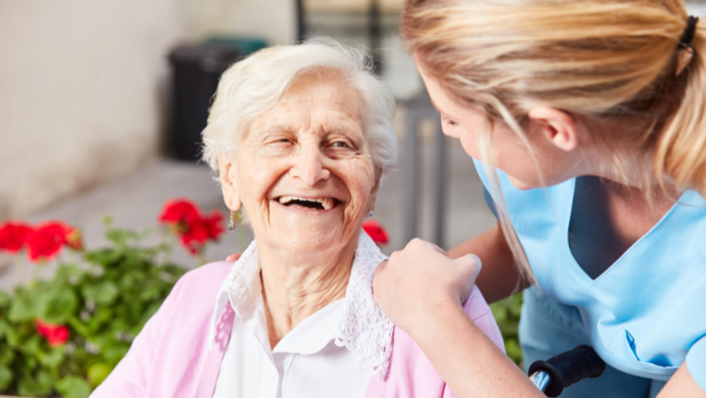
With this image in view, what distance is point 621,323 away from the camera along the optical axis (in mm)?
1147

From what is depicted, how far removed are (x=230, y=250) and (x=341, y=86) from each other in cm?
328

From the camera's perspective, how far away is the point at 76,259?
13.0ft

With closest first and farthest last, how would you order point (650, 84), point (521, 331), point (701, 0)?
point (650, 84) < point (521, 331) < point (701, 0)

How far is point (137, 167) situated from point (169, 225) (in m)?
4.41

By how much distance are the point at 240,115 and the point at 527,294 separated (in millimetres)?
809

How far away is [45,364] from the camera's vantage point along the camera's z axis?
7.54 ft

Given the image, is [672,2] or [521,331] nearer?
[672,2]

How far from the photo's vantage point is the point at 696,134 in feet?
2.79

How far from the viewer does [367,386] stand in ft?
3.96

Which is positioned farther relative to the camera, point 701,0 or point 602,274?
point 701,0

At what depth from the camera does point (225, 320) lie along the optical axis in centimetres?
132

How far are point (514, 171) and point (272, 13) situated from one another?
708cm

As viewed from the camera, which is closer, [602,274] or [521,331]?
[602,274]

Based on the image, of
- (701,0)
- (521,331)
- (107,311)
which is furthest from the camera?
(701,0)

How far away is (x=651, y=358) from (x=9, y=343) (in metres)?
2.17

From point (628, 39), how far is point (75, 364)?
2233mm

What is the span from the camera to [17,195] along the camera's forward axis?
4789 millimetres

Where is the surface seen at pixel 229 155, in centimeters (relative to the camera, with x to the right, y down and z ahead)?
(-26, -9, 134)

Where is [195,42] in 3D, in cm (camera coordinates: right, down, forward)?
(-188, -187, 752)

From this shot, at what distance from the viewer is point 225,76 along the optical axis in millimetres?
1305

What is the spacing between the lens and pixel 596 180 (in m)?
1.18

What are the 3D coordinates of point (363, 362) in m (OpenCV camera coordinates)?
(0.02, 0.31, 1.18)
